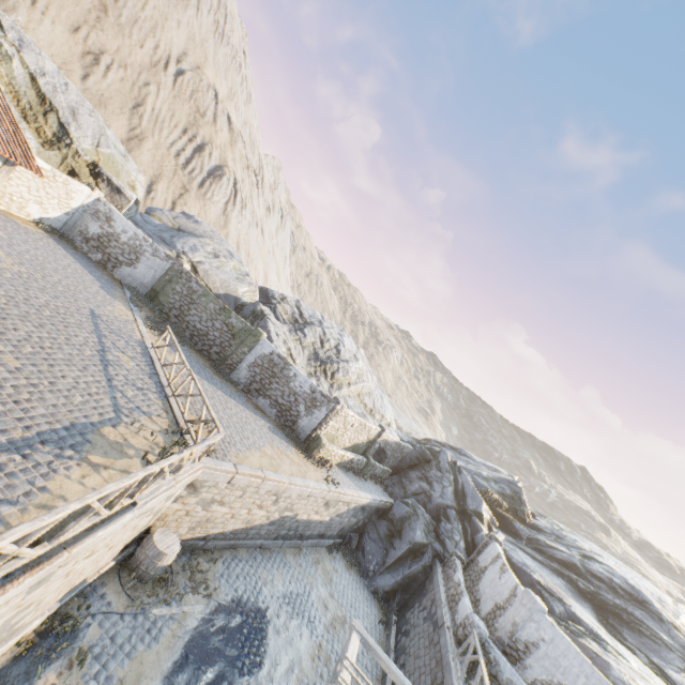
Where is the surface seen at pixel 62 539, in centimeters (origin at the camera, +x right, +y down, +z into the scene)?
(-461, 325, 564)

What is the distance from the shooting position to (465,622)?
12867 mm

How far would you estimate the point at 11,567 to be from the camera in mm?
4840

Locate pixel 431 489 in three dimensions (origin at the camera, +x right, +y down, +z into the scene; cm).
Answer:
(578, 951, 2214)

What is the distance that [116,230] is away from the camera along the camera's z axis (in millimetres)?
19578

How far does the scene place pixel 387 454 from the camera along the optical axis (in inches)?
976

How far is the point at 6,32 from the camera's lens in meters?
17.8

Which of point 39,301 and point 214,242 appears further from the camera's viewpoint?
point 214,242

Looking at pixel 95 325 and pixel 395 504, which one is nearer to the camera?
pixel 95 325

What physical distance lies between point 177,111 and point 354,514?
173ft

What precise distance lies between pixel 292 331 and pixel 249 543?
605 inches

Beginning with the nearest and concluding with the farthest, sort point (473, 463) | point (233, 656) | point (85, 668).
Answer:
point (85, 668) → point (233, 656) → point (473, 463)

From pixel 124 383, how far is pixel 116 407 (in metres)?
1.57

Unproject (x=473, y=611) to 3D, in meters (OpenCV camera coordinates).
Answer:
(5.31, 10.90, 13.88)

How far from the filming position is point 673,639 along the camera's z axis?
67.5 ft

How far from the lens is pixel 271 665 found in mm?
10602

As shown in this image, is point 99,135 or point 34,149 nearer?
point 34,149

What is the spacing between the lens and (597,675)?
11.6 meters

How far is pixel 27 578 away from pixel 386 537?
60.8ft

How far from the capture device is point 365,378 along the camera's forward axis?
3222 cm

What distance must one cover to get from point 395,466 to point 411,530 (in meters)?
6.16

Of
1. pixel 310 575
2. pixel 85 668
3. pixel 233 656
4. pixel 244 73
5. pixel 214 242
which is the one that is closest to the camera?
pixel 85 668

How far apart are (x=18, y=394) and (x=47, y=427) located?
43.1 inches
